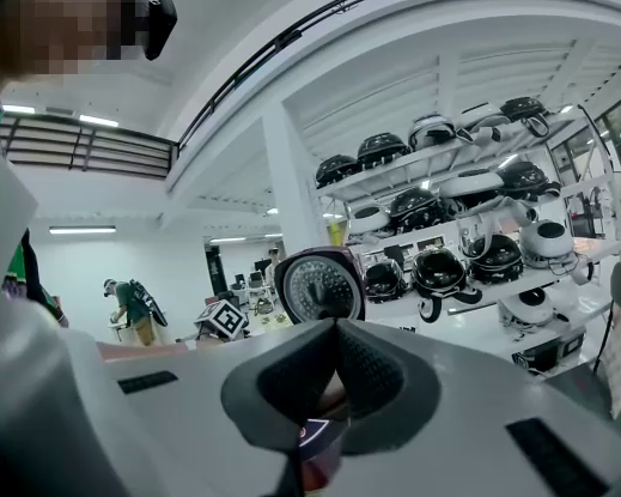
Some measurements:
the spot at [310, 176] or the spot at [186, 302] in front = The spot at [310, 176].
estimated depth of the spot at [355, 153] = 2.72 m.
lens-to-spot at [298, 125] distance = 1.34 m.
